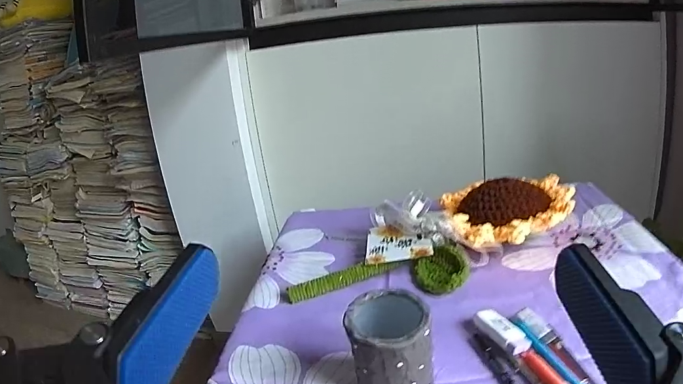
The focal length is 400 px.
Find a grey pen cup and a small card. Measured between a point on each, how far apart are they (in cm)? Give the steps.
Grey pen cup: at (387, 324), depth: about 32.3 cm
Small card: at (387, 244), depth: about 55.1 cm
Offset across the image: about 1.1 cm
Depth offset = 55.1 - 32.3 = 22.8 cm
Distance = sqrt(offset across the image^2 + depth offset^2) = sqrt(1.1^2 + 22.8^2) = 22.8 cm
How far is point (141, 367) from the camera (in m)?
0.064
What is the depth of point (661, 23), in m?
0.864
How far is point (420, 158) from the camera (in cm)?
93.2
